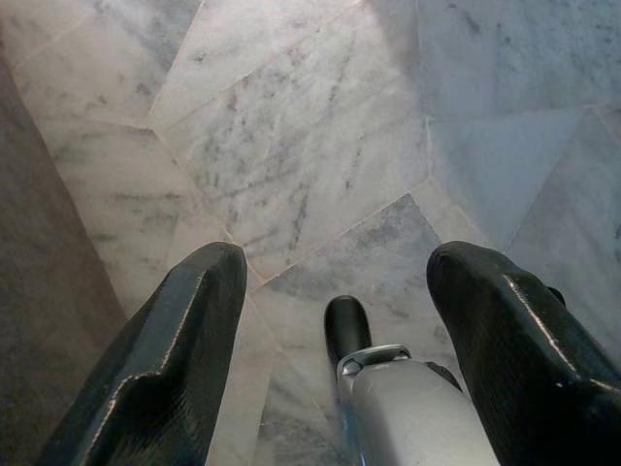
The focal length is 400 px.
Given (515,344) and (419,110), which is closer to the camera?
(515,344)

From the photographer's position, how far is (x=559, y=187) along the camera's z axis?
0.64m

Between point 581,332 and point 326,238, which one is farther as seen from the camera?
point 326,238

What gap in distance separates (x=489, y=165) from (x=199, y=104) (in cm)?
49.8

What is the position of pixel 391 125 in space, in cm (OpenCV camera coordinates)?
(12.8, -17.9, 65.6)

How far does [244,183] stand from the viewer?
2.180ft

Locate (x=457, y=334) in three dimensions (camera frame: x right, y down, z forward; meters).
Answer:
(0.033, 0.023, 0.090)

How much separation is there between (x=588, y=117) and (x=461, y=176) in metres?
0.23

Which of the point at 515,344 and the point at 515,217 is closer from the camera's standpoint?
the point at 515,344

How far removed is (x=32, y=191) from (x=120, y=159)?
22.5cm

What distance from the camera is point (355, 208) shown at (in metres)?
0.65

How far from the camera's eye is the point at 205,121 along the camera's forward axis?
670 millimetres

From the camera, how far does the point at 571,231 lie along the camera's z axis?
0.64m

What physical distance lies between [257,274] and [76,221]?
27.7 centimetres

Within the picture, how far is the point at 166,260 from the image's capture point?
0.67 m

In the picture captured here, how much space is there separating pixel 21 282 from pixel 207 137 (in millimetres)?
384

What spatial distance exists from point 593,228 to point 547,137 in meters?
0.17

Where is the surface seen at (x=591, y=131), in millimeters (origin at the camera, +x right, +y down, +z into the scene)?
(452, -166, 639)

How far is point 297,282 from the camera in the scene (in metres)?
0.65

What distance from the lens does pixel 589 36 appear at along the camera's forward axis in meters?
0.64

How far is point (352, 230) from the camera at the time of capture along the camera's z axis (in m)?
0.65
